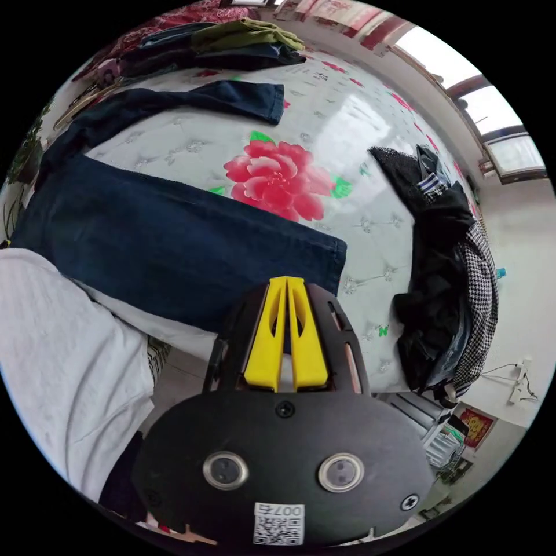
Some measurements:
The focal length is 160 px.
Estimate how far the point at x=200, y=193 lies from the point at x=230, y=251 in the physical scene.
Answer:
0.110 m
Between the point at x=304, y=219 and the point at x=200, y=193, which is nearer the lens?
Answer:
The point at x=200, y=193
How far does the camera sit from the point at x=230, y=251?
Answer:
0.239 m
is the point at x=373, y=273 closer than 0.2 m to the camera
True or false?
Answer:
False
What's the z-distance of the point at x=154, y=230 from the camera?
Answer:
0.207 m
